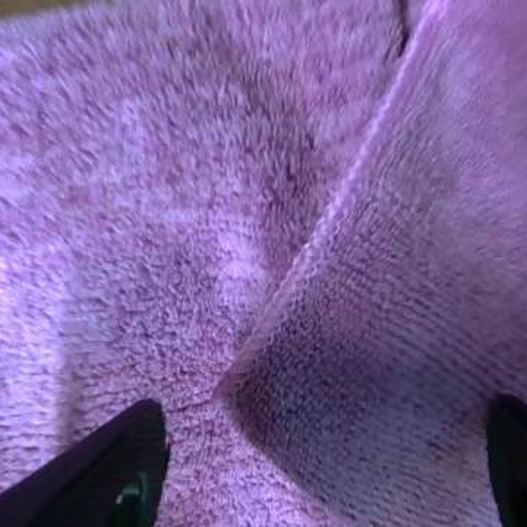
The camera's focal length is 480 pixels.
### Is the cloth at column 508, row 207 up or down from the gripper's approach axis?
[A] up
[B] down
A

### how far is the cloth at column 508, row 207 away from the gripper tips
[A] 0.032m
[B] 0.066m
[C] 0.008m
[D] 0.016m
B

